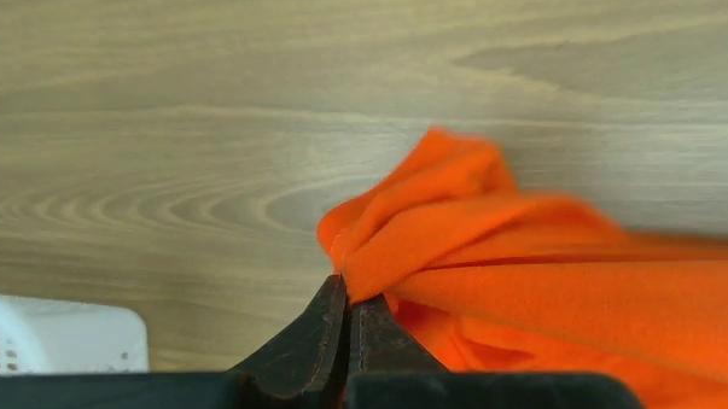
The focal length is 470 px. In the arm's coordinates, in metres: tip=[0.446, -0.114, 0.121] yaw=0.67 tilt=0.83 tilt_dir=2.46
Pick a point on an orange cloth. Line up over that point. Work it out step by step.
Orange cloth: pixel (510, 279)
Spot straight below the gripper: (408, 247)
Offset right in the picture ≈ 0.050 m
Offset up in the picture ≈ -0.006 m
Picture right, in the arm's axes = (cos(yaw), sin(yaw)) = (cos(0.67), sin(0.67)) = (0.784, 0.621)
Picture up, in the arm's axes = (-sin(yaw), cos(yaw)) = (-0.621, 0.784)
Move = offset right * picture right + offset up * picture up = 0.050 * (0.784, 0.621) + (-0.006) * (-0.621, 0.784) = (0.043, 0.026) m
Target = tip + move = (0.446, -0.114) + (0.043, 0.026) = (0.489, -0.088) m
Distance to move = sqrt(0.043^2 + 0.026^2) = 0.050 m
Lined up already (within 0.02 m)? 0.050 >= 0.02, so no
